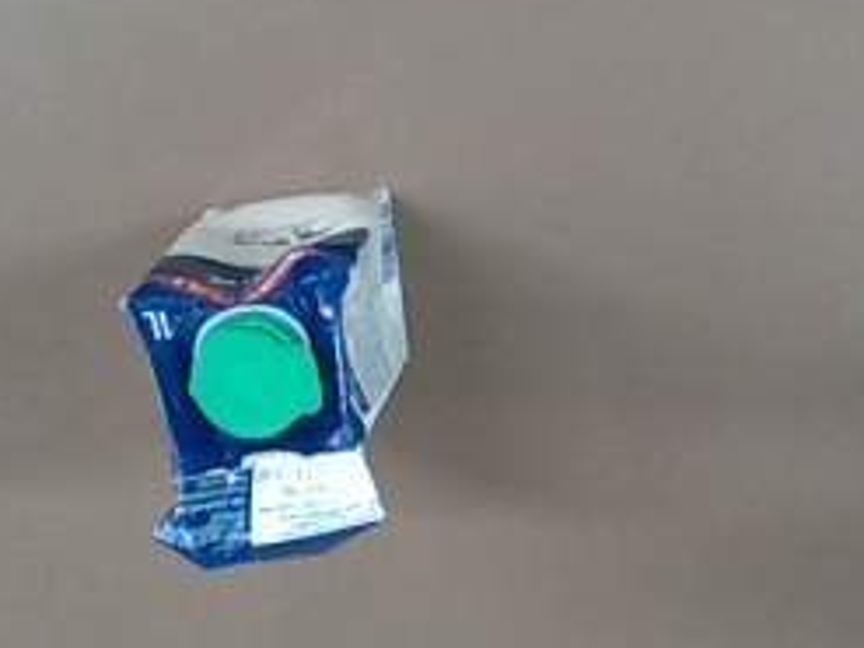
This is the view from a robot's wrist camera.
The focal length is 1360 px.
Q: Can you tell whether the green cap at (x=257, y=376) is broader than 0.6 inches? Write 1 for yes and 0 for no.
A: 1
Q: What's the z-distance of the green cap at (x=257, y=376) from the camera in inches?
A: approx. 13.6 inches
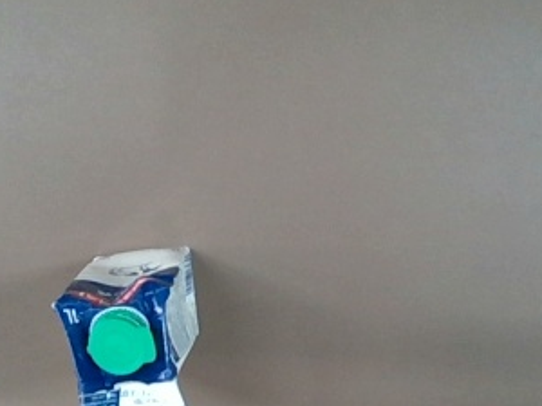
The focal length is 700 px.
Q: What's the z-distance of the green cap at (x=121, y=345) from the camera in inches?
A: approx. 13.7 inches
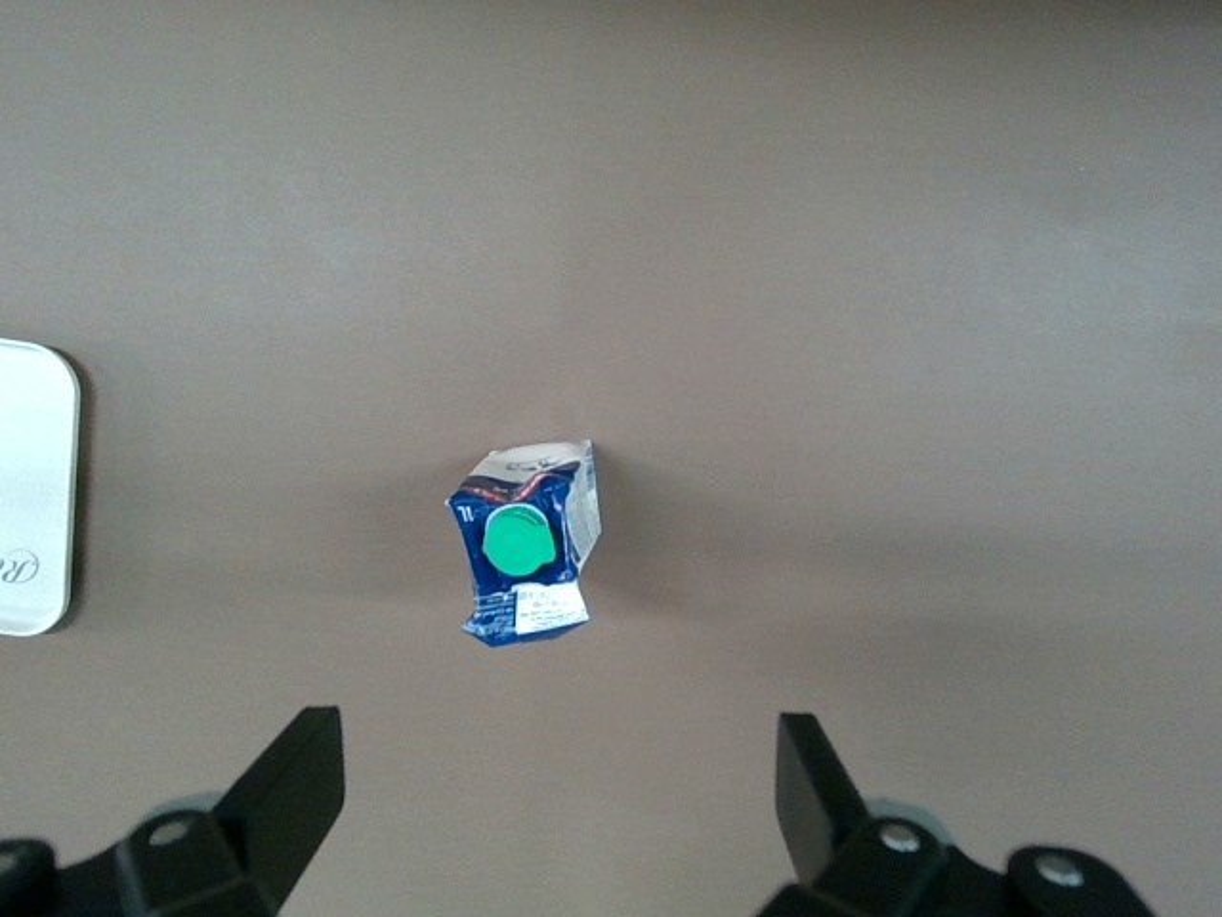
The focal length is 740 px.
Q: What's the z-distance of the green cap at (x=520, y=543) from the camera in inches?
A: approx. 13.7 inches
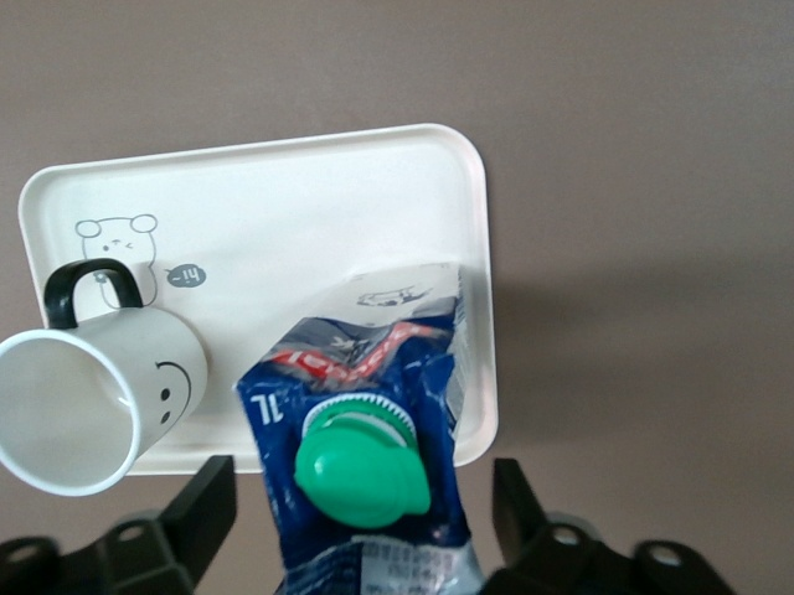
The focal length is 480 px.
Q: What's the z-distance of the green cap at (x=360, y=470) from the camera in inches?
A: approx. 4.6 inches
